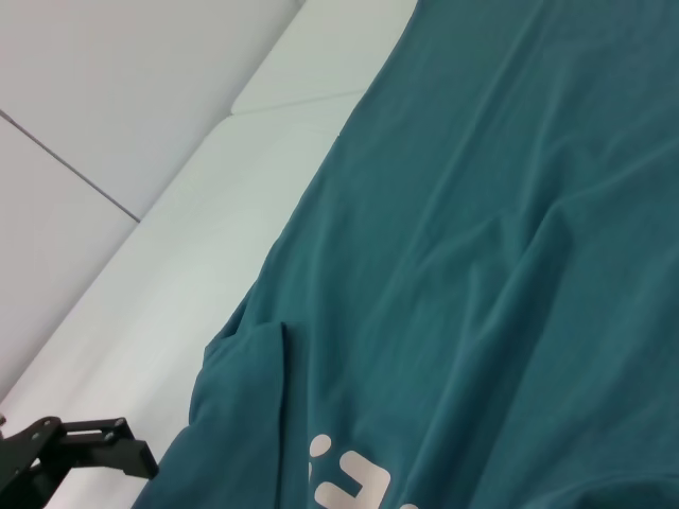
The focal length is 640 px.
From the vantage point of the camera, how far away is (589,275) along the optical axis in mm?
314

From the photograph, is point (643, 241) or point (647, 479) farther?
point (643, 241)

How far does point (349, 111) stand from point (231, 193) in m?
0.16

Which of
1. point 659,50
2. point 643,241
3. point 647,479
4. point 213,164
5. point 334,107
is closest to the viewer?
point 647,479

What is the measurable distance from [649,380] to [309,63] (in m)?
0.60

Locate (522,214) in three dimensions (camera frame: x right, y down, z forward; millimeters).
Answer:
(100, -24, 365)

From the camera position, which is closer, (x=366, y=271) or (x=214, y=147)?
(x=366, y=271)

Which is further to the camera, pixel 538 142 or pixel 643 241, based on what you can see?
pixel 538 142

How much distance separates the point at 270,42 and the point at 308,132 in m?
0.32

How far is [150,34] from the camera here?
80.5 centimetres

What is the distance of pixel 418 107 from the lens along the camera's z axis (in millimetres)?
524

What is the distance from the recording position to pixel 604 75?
0.40 meters

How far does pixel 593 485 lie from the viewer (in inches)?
9.89

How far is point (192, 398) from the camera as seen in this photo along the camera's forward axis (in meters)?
0.46

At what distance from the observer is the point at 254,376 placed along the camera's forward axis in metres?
0.42

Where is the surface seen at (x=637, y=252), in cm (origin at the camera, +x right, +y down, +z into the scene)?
(13.7, -0.2, 30.5)

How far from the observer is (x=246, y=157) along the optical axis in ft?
2.34

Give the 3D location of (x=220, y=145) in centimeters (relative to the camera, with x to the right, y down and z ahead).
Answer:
(-15.5, -13.8, 79.7)

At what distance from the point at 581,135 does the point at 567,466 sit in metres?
0.20

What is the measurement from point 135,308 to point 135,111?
10.97 inches

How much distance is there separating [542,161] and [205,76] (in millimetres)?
588

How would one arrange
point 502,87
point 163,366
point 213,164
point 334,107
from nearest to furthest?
point 502,87 < point 163,366 < point 334,107 < point 213,164

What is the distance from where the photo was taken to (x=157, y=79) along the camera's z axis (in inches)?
32.17
